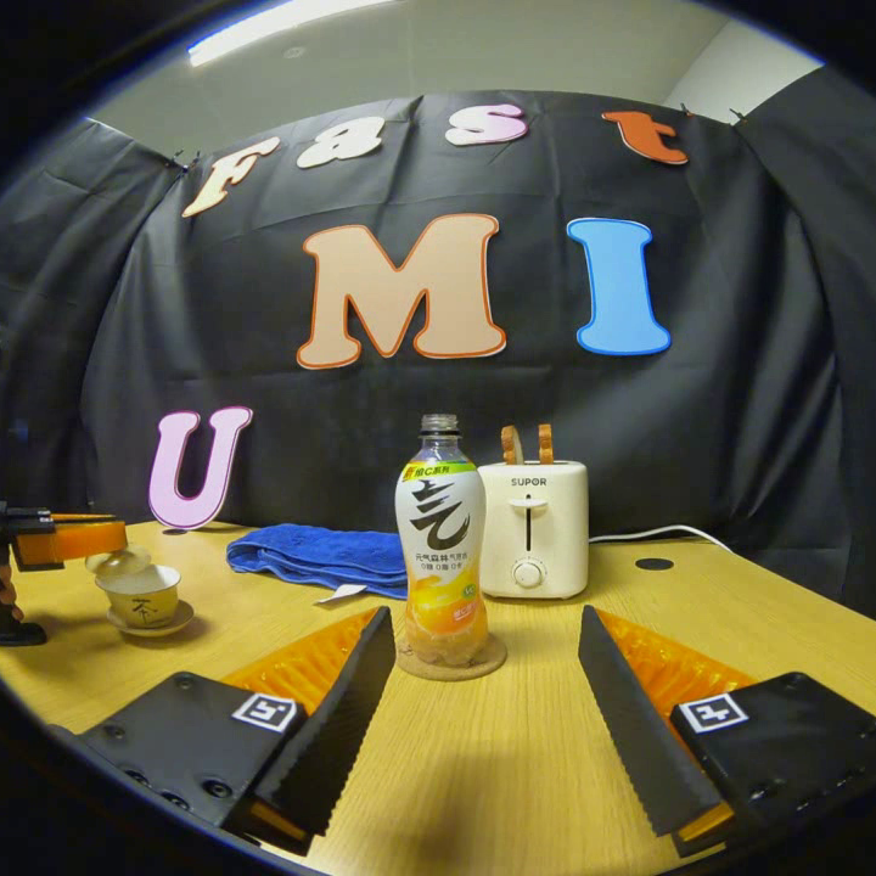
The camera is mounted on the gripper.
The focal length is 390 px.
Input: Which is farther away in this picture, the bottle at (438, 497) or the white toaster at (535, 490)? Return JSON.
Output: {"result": "white toaster"}
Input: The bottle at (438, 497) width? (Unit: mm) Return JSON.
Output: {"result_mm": 54}
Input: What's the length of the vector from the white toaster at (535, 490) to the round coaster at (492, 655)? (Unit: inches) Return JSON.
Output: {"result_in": 7.4}
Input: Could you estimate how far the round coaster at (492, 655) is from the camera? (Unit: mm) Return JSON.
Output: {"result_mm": 273}
